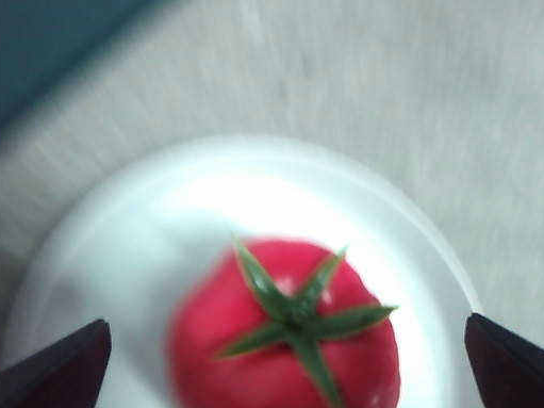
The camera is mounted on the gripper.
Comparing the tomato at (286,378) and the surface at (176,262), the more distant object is the surface at (176,262).
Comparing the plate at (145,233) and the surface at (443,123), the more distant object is the surface at (443,123).
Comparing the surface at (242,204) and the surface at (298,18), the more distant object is the surface at (298,18).
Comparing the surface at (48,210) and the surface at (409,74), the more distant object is the surface at (409,74).
